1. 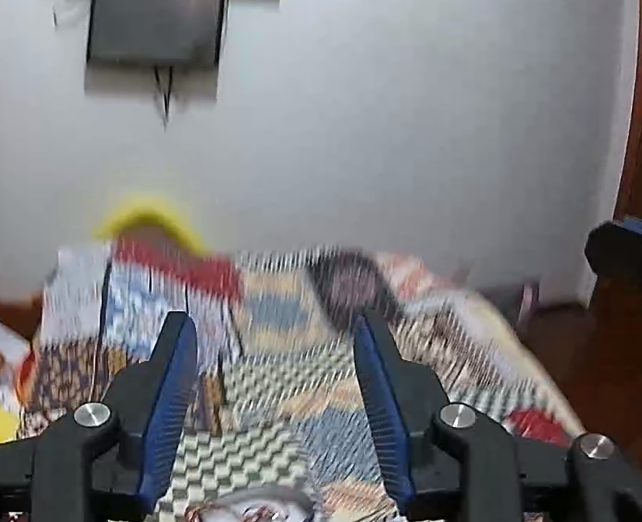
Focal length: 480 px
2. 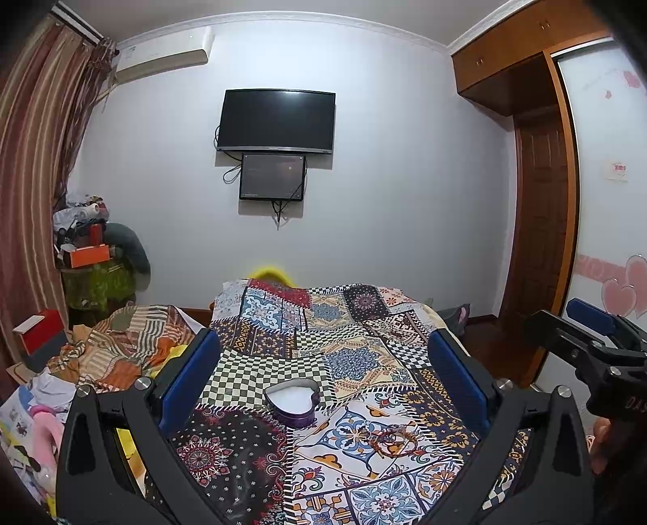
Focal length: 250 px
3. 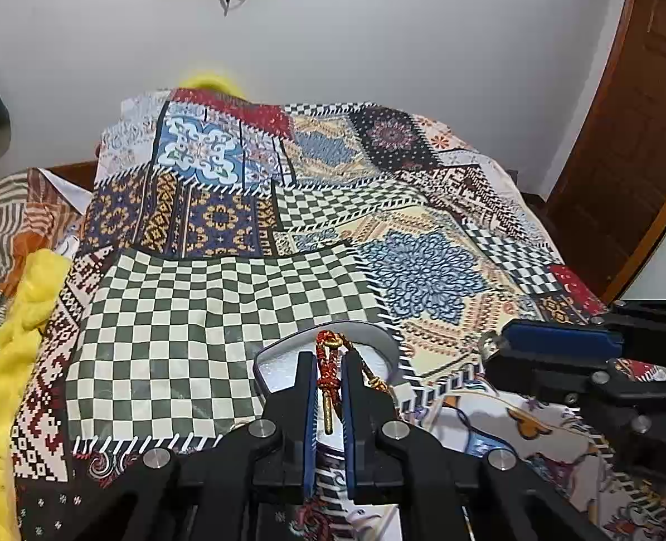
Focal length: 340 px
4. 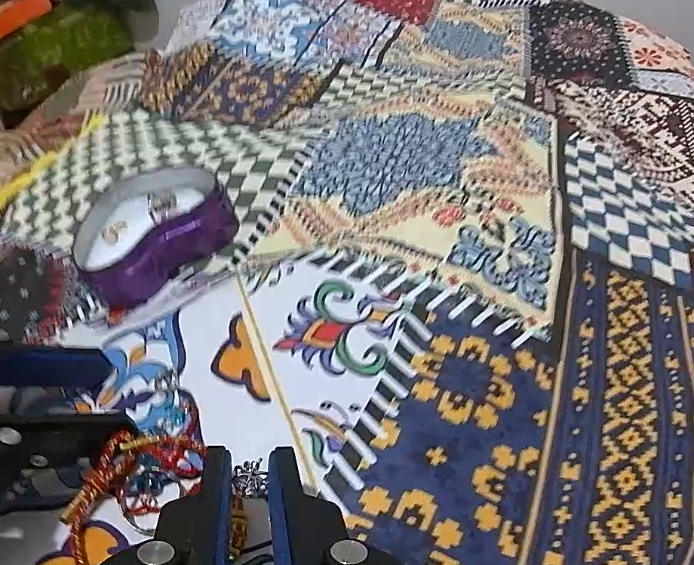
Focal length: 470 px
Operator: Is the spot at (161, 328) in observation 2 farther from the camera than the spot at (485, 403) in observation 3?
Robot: Yes.
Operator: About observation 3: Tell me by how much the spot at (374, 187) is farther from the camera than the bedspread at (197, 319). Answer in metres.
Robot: 0.25 m.
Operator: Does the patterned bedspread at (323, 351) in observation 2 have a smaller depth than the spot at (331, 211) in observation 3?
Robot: No.
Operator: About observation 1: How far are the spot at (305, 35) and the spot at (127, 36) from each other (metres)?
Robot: 0.56 m.
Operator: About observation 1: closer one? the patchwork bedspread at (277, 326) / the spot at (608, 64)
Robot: The patchwork bedspread at (277, 326).
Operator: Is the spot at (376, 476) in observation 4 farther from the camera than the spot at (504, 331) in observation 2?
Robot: No.
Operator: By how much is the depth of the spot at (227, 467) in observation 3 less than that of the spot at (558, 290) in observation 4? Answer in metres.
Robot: 0.14 m.
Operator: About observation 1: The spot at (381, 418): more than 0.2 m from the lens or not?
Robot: No.
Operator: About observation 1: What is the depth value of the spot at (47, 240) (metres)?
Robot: 1.37 m.
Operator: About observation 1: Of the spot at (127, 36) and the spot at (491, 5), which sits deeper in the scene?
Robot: The spot at (491, 5).
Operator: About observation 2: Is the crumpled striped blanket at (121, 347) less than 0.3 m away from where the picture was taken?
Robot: No.
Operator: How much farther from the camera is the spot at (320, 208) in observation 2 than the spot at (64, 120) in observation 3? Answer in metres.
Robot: 0.63 m.
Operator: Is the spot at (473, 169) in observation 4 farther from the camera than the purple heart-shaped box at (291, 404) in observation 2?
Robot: No.
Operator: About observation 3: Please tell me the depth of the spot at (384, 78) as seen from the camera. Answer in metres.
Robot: 1.26 m.
